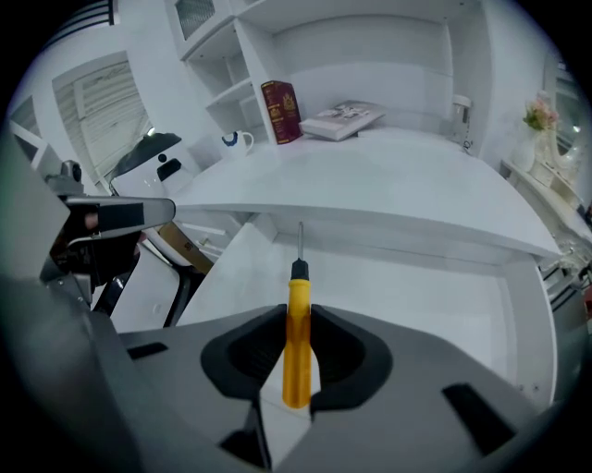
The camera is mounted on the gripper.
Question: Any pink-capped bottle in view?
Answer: No.

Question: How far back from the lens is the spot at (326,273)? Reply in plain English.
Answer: The spot at (326,273) sits about 8.8 in away.

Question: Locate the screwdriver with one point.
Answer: (296,356)

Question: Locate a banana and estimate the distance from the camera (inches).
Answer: I don't see any banana in this image.

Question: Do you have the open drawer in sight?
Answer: Yes.

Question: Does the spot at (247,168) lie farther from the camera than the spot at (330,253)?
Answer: Yes.

